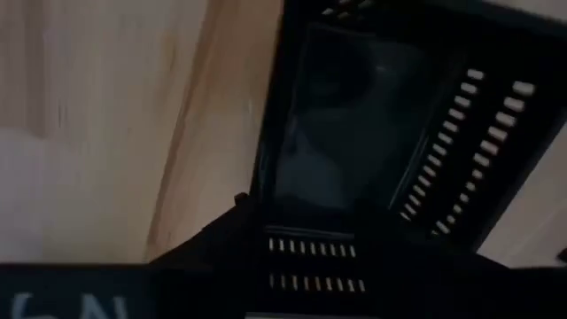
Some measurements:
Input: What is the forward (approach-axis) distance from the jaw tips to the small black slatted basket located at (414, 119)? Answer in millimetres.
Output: 57 millimetres
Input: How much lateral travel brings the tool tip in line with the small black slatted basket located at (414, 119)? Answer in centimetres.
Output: Right: 5.9 centimetres
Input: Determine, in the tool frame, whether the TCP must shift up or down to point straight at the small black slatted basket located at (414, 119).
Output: Up
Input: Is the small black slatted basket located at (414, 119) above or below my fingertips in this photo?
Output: Above
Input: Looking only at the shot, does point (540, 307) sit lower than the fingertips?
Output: Yes
